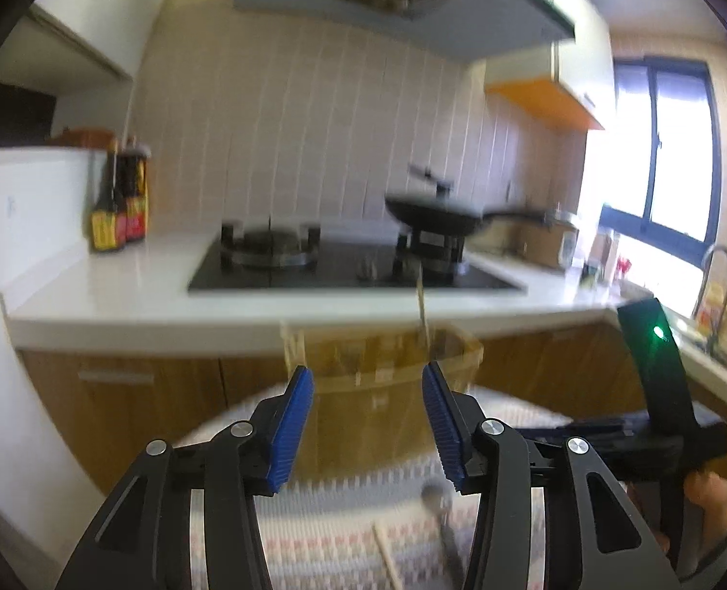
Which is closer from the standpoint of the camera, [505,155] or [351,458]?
[351,458]

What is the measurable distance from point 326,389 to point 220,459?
0.159m

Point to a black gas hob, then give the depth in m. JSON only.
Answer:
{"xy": [330, 268], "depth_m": 0.586}

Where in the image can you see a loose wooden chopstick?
(390, 563)

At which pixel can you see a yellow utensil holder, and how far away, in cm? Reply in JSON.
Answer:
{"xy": [383, 389], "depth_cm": 23.8}

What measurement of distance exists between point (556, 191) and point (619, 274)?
526 mm

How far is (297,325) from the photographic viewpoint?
376 millimetres

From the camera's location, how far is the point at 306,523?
8.72 inches

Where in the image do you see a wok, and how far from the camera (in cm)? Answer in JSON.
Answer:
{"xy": [437, 215], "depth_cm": 65.4}

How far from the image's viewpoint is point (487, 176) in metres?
1.091

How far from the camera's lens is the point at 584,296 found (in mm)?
760

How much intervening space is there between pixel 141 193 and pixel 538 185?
159.7 centimetres

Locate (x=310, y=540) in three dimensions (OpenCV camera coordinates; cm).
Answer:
(-5.1, 22.9, 20.5)

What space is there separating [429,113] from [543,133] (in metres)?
0.686

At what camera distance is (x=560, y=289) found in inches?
30.31

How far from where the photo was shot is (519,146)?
1.089 meters

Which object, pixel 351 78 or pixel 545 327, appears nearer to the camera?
pixel 545 327

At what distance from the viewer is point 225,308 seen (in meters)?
0.368

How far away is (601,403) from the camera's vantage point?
2.470 ft

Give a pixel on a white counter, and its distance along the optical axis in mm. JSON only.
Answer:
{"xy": [127, 297], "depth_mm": 344}

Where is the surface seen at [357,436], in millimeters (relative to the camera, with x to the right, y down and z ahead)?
(-6, 133, 258)

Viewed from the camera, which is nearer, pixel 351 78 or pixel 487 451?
pixel 487 451
